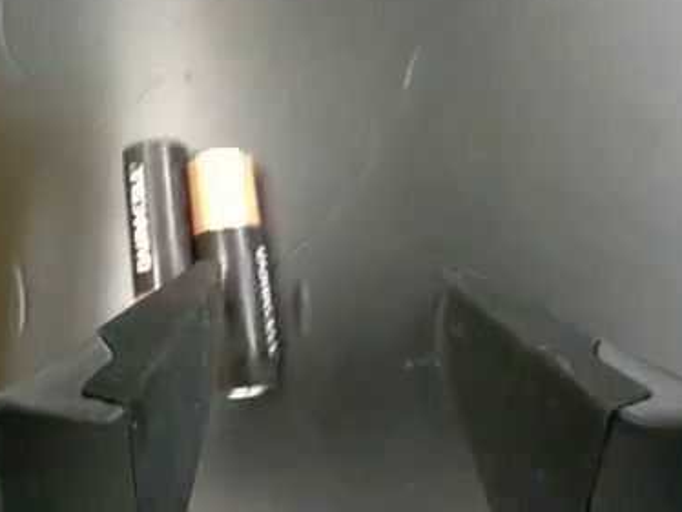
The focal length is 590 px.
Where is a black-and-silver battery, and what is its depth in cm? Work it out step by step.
Position in the image: (221, 168)
Edge pixels: (216, 150), (253, 395)
Apparent size = sqrt((253 - 216)**2 + (395 - 150)**2) = 248 px
True size ~ 5.5 cm
Depth = focal length * true size / apparent size = 590 * 5.5 / 248 = 13.1 cm
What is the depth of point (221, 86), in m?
0.149
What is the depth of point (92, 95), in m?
0.150
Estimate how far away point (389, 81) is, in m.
0.146
